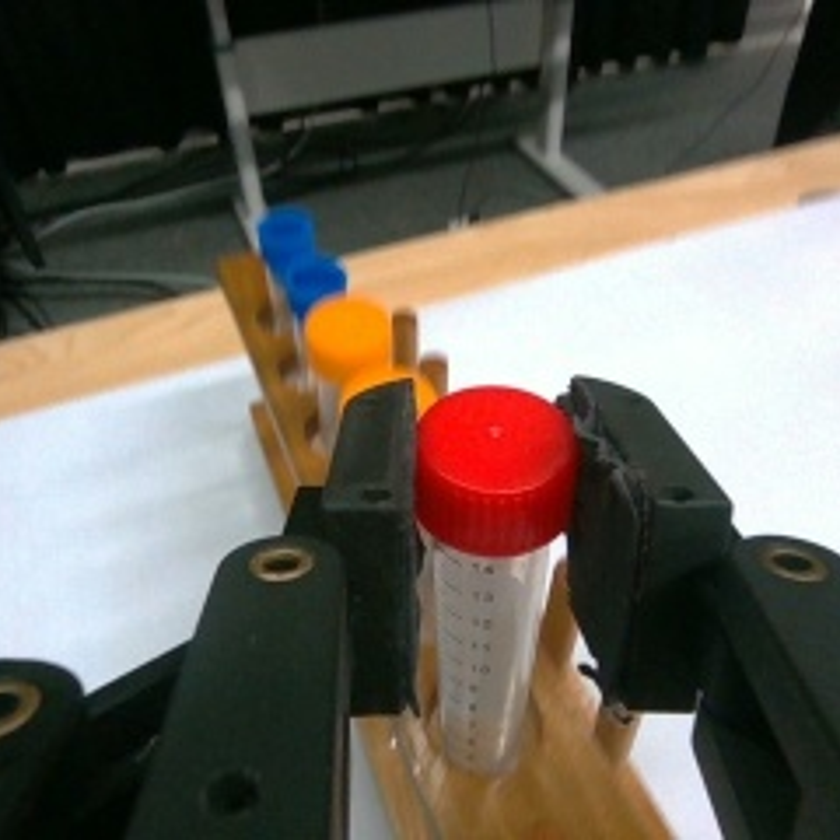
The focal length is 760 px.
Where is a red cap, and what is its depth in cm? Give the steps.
Position in the image: (495, 446)
Endpoints: (497, 386), (497, 554)
Span in pixels = 554 - 386 = 168 px
Actual span ~ 2.0 cm
Depth = focal length * actual span / span in pixels = 760 * 2.0 / 168 = 9.0 cm
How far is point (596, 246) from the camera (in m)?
0.481
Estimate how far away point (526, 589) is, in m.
0.097
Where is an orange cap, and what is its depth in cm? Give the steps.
Position in the image: (351, 334)
Endpoints: (306, 341), (390, 341)
Span in pixels = 390 - 306 = 84 px
Actual span ~ 2.0 cm
Depth = focal length * actual span / span in pixels = 760 * 2.0 / 84 = 18.1 cm
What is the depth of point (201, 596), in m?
0.275
